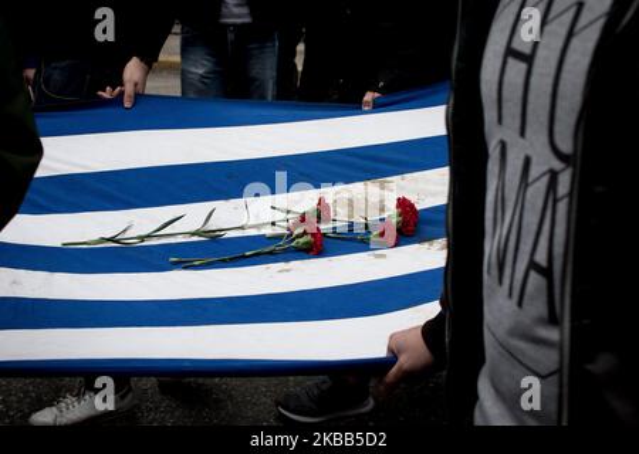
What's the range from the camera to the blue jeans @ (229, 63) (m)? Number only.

2.962

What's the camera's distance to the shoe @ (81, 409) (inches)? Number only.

95.4

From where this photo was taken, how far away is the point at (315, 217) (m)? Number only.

2.584

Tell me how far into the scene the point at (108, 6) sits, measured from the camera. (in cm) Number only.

265.0

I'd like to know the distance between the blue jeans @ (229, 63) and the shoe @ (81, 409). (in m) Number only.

1.141

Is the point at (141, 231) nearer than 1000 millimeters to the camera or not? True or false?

False.

